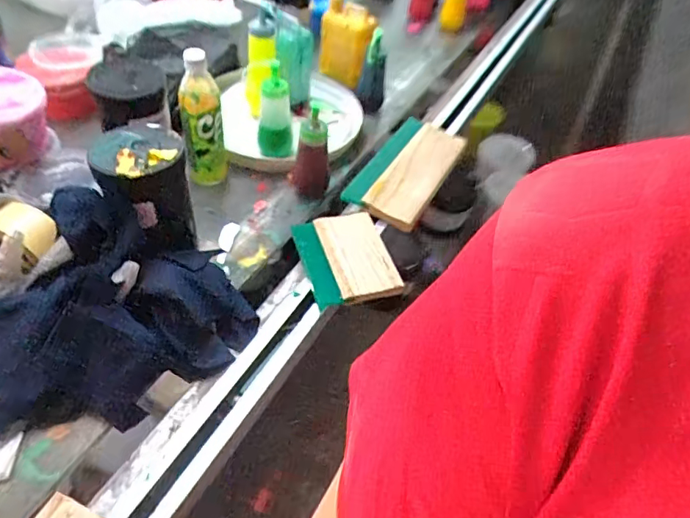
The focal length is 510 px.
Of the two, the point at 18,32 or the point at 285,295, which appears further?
the point at 18,32

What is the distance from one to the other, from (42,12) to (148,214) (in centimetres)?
74.7

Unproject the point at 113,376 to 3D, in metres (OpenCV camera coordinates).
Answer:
(-0.260, 0.132, 0.574)

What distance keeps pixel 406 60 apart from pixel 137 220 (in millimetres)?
745

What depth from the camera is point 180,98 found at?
0.737 metres

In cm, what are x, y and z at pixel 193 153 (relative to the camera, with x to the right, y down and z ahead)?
(-22.9, -16.0, 77.3)

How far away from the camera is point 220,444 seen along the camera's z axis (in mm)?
558

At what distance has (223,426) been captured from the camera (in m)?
0.563

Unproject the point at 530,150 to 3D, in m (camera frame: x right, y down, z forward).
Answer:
(0.693, -0.404, 1.906)

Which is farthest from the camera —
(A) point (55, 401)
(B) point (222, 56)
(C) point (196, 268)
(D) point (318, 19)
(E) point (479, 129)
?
(E) point (479, 129)

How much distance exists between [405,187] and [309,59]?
0.294 m

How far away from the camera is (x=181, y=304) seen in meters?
0.605

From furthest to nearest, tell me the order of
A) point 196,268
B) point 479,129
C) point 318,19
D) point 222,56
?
point 479,129, point 318,19, point 222,56, point 196,268

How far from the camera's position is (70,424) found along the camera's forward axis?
54.6cm

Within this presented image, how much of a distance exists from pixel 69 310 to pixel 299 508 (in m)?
0.890

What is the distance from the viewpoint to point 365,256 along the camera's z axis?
0.691 metres

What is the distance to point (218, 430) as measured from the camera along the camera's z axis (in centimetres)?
55.9

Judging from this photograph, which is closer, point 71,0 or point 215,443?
point 215,443

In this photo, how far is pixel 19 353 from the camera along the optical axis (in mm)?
551

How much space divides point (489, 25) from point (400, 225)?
0.791m

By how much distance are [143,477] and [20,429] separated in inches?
6.03

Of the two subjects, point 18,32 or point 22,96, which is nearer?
point 22,96

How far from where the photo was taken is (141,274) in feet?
1.951
